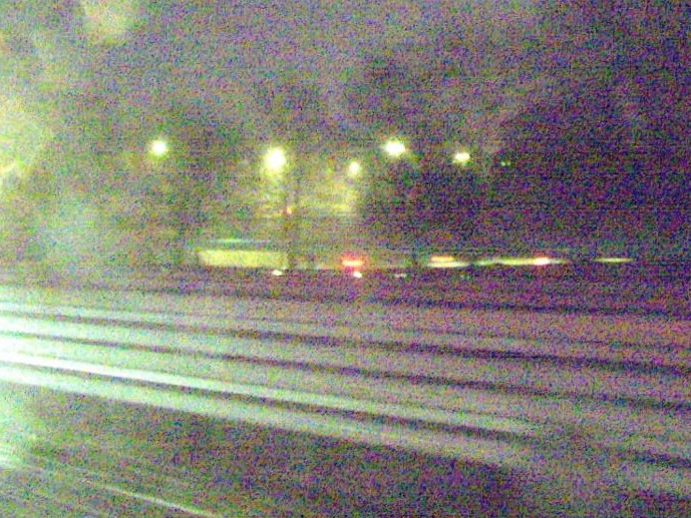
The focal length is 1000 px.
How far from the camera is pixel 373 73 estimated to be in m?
38.5

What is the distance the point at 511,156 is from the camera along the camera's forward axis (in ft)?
110

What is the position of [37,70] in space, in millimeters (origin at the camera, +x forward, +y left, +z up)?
(51507, 15534, 9335)

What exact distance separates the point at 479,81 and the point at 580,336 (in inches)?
1355

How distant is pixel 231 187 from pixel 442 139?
2102 centimetres

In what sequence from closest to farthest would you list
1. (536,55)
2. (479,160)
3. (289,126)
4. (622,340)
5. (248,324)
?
(622,340) < (248,324) < (536,55) < (479,160) < (289,126)

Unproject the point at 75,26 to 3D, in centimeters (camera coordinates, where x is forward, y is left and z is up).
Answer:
(2986, 792, 670)

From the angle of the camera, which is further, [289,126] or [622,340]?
[289,126]

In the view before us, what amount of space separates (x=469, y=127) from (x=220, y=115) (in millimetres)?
22515

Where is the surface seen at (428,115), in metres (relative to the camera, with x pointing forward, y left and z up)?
(38.19, -3.24, 5.38)

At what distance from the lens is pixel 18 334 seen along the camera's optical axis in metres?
6.50

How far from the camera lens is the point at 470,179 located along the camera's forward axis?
3909cm

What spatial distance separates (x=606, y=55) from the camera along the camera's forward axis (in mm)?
34304

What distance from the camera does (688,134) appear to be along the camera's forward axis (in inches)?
1274

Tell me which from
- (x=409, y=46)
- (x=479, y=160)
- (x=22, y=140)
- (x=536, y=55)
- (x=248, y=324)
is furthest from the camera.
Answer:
(x=22, y=140)

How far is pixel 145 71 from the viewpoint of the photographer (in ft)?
100

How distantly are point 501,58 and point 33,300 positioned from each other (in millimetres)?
30555

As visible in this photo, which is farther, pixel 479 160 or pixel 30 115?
pixel 30 115

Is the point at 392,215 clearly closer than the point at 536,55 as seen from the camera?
No

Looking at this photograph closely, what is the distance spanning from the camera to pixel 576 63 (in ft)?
112

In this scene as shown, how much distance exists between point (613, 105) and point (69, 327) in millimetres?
30923

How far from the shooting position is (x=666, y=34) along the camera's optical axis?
114 ft

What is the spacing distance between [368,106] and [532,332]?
36161 millimetres
